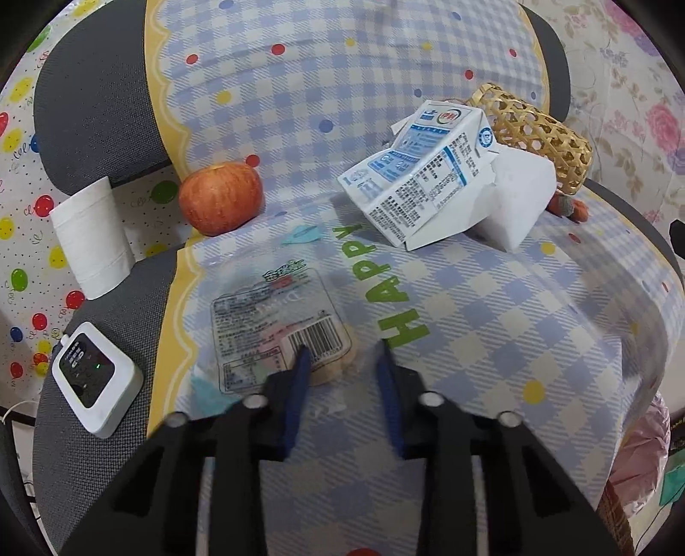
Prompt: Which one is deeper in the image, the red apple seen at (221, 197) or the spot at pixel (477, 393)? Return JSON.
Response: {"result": "red apple seen at (221, 197)"}

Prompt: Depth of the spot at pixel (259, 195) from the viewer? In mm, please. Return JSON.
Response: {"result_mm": 232}

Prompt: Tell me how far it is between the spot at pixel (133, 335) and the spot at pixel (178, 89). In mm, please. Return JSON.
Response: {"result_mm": 224}

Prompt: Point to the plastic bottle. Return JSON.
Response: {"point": null}

